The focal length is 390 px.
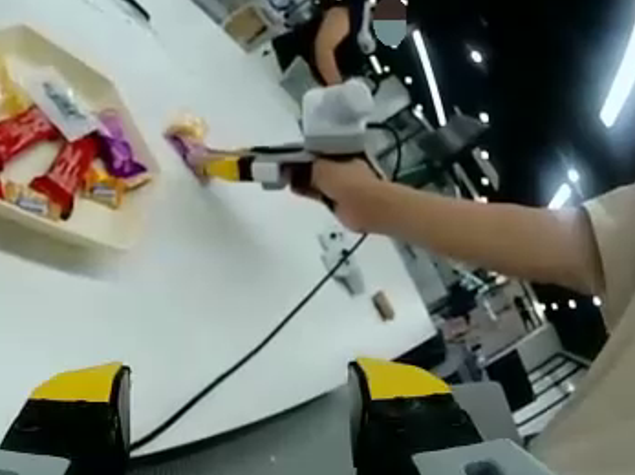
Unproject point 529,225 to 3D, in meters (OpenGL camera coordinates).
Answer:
(0.226, 0.005, -0.366)

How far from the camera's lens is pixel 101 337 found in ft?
0.714

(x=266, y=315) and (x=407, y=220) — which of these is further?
(x=266, y=315)

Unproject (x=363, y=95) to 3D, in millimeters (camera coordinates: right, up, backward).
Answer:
(49, 138, -367)

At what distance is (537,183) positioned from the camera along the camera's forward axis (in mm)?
4613

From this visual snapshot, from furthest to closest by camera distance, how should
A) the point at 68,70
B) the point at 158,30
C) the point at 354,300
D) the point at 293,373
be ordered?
the point at 354,300
the point at 158,30
the point at 293,373
the point at 68,70

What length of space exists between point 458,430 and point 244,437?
0.274 meters

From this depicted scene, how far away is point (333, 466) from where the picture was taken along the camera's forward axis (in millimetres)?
398

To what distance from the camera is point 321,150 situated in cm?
39.4

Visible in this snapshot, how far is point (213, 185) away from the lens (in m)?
0.484

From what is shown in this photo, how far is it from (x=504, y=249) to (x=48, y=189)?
0.406m

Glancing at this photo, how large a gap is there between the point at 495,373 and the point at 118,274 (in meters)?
3.850

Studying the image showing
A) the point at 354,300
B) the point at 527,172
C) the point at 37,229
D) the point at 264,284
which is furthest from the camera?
the point at 527,172

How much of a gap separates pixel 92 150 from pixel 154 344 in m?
0.161

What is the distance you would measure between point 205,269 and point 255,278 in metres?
0.093

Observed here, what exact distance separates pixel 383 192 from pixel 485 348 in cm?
593.0

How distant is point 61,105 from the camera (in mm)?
251

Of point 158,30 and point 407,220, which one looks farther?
point 158,30

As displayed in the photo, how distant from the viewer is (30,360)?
0.526 feet

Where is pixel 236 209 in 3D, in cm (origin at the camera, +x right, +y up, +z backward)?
(-10.8, 3.8, -51.3)

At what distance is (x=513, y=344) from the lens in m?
5.484

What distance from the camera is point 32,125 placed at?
8.33 inches

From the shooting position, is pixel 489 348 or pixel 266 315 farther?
pixel 489 348
